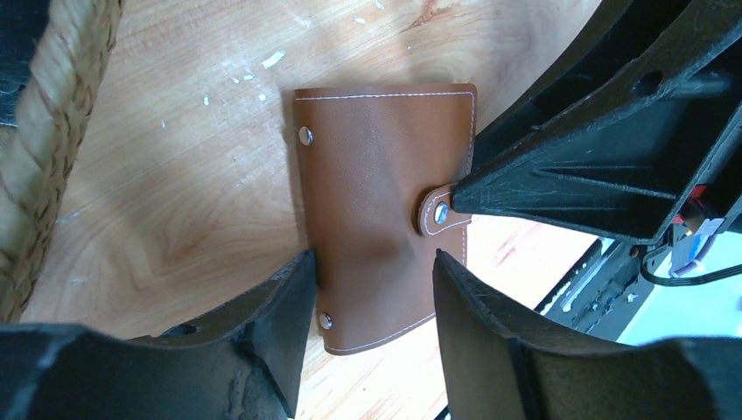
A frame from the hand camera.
Tell me the actual length of the small brown leather-look card holder at pixel (385, 135). Give it in meters. Format: JSON

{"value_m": 0.103}

Judging from the image, how far is the small brown leather-look card holder at pixel (385, 135) from the basket at pixel (39, 146)? Give it in meters. Format: JSON

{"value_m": 0.099}

Which one's further back, the small brown leather-look card holder at pixel (385, 135) or the basket at pixel (39, 146)? Format: JSON

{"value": "small brown leather-look card holder"}

